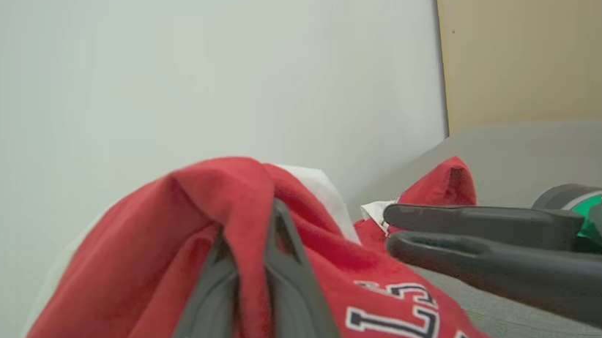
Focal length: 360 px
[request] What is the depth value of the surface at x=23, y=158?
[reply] 42.5 centimeters
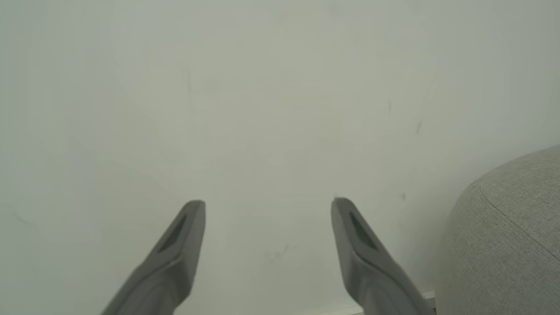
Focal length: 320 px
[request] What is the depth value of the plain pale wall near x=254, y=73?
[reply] 37.9 centimeters
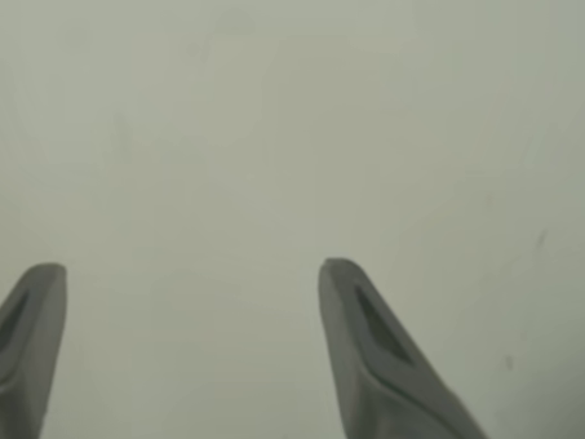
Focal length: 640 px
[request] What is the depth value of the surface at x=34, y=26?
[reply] 38.8 centimeters
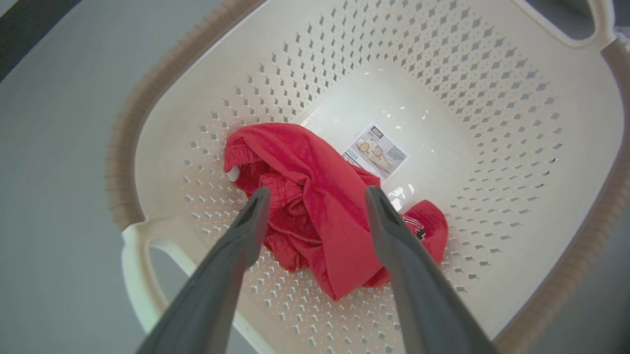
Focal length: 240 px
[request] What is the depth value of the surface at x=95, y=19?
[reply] 25.9 centimeters
